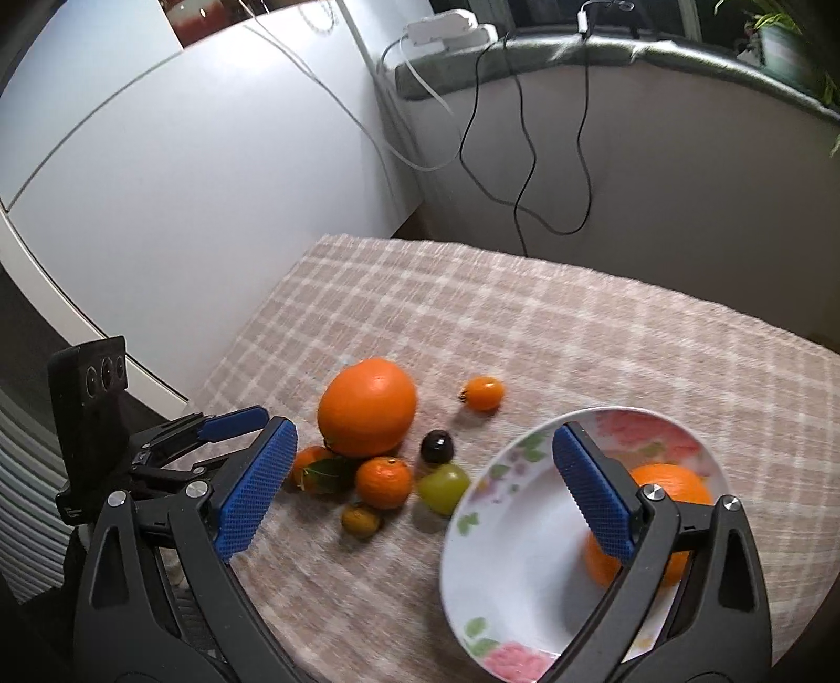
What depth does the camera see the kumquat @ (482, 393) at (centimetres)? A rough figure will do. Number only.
23

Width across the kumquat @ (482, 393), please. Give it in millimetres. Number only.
29

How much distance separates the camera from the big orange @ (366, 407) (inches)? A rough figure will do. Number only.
8

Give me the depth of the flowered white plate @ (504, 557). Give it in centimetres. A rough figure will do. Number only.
16

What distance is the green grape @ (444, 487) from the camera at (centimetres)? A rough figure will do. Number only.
19

